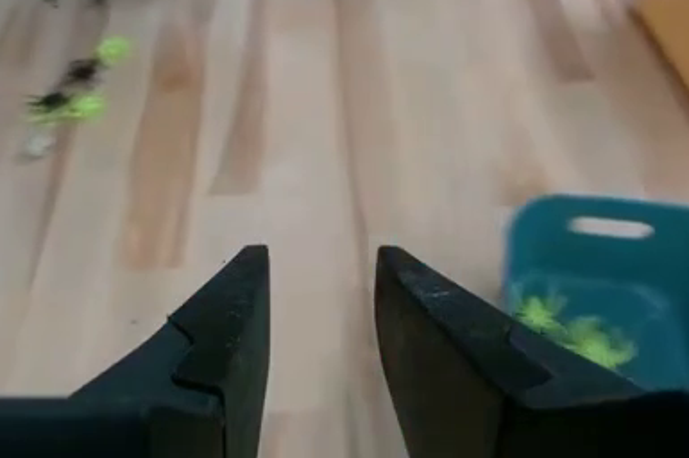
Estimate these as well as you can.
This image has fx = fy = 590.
What's the remaining forward stroke to the teal bin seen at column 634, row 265? Measure in millimetres. Digits only.

153

Exercise: find the lateral displacement from the fingertips to the teal bin. Measure in millimetres. Digits only. Count right as positive.

162

